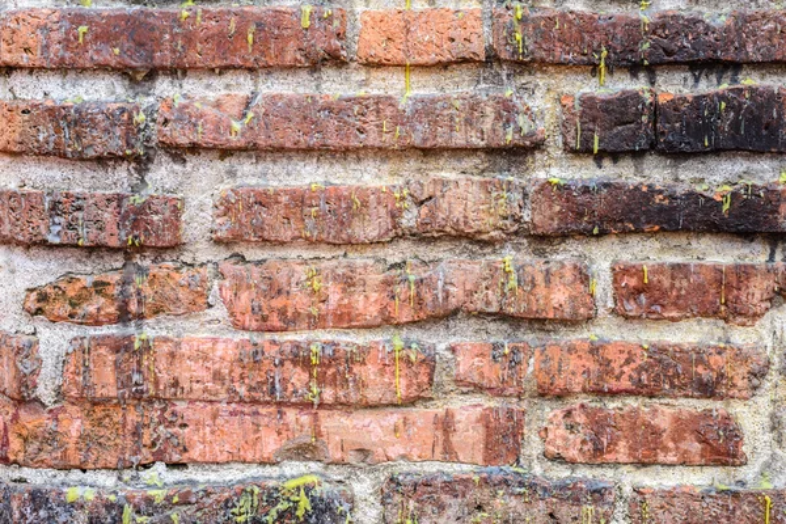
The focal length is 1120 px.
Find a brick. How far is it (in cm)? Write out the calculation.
Location: (350, 122)
Edge pixels: (159, 122), (541, 130)
Size in pixels = √((541 - 159)² + (130 - 122)²) = 382 px
Actual size ≈ 27.0 cm
Depth = focal length × actual size / size in pixels = 1120 × 27.0 / 382 = 79.2 cm
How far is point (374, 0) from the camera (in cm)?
79.3
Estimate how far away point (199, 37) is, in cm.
78.9
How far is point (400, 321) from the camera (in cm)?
79.5
